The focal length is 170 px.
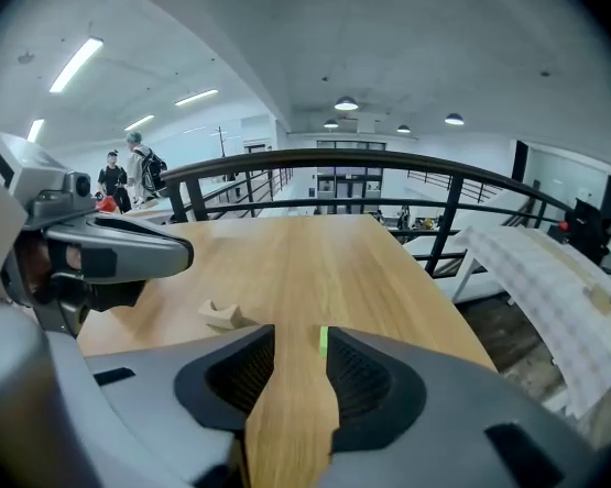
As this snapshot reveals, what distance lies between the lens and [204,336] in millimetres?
215

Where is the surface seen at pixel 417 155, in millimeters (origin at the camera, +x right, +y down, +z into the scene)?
(535, -424, 656)

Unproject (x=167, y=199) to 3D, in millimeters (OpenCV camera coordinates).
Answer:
(-1367, -453, 1345)

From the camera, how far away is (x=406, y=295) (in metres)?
0.282

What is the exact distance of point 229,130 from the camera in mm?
4064

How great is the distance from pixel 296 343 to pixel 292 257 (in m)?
0.226

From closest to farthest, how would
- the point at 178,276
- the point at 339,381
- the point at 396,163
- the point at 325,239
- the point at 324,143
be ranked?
the point at 339,381 → the point at 178,276 → the point at 325,239 → the point at 396,163 → the point at 324,143

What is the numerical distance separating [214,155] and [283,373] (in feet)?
18.723

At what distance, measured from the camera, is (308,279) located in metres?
0.336

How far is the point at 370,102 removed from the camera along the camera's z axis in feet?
13.875

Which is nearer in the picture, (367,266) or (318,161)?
(367,266)

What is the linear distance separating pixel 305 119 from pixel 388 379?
717.4cm

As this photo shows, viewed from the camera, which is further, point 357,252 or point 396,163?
point 396,163

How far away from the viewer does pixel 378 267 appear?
362 millimetres

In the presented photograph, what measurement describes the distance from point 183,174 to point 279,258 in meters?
0.719

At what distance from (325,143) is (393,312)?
7.268m

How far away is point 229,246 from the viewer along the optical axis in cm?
47.1

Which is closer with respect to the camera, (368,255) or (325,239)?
(368,255)

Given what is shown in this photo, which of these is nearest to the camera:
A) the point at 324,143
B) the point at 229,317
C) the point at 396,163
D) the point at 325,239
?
the point at 229,317

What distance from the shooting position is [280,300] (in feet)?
0.941

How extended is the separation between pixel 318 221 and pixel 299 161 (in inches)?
11.40

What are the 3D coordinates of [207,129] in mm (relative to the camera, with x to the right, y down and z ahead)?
(-2874, -3429, 3924)

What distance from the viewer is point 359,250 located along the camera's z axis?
0.431 metres
